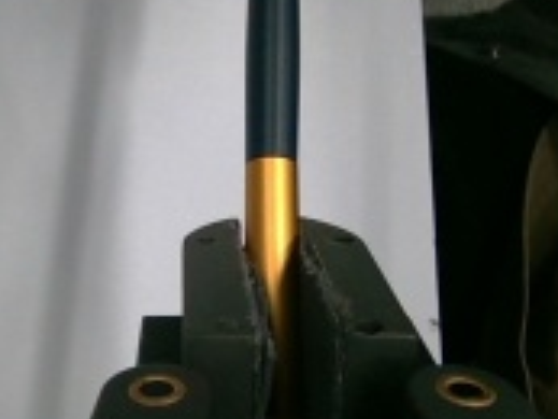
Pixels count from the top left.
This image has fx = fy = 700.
**Question:** Which object, pixel (227, 301) or pixel (353, 191), has more distance to the camera?
(A) pixel (227, 301) (B) pixel (353, 191)
**Answer:** (B)

**Question:** In terms of distance to the camera, which is greater: pixel (101, 336) or pixel (501, 165)?
(A) pixel (501, 165) (B) pixel (101, 336)
**Answer:** (A)

**Question:** Find the depth of pixel (95, 269).
(A) 38.8cm (B) 5.4cm (C) 10.4cm (D) 20.1cm
**Answer:** (D)

**Question:** Pixel (411, 278) closer than 31cm to the lens?
(A) Yes (B) No
**Answer:** (A)

